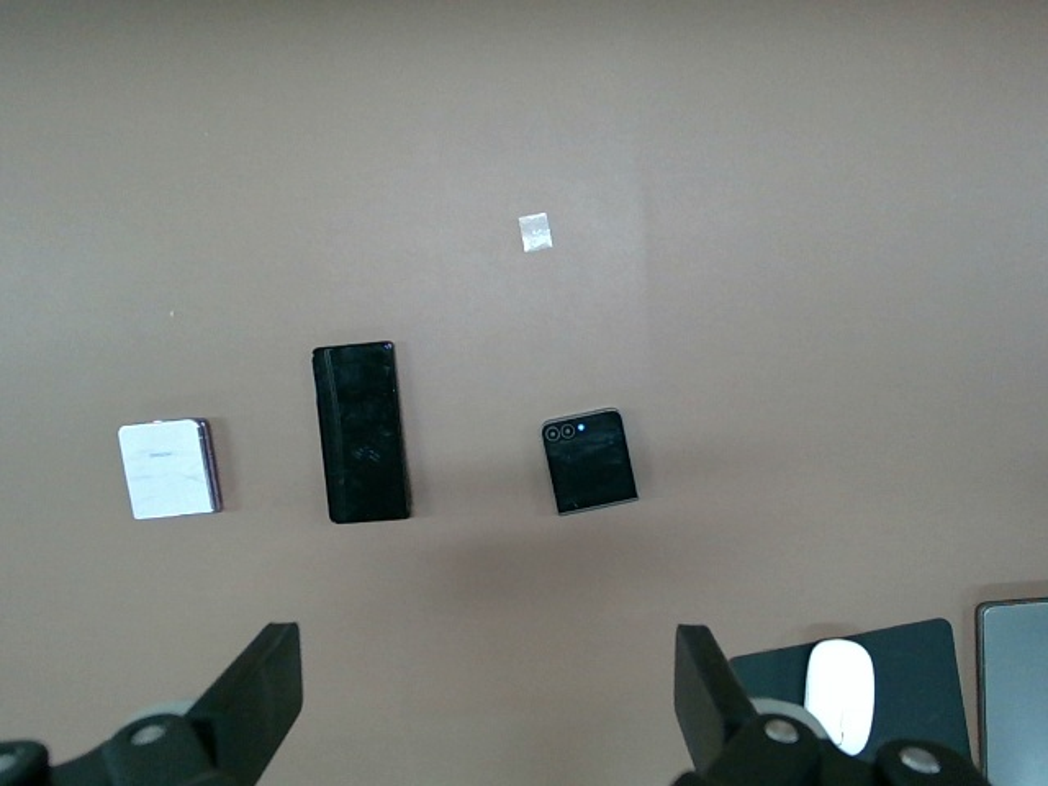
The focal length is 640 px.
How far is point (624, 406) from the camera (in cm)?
55.3
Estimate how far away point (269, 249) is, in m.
0.55
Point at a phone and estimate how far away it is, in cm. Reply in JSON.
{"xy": [354, 375], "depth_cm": 54.9}
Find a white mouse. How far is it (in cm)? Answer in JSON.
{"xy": [839, 691], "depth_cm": 55.4}
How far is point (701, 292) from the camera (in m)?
0.54
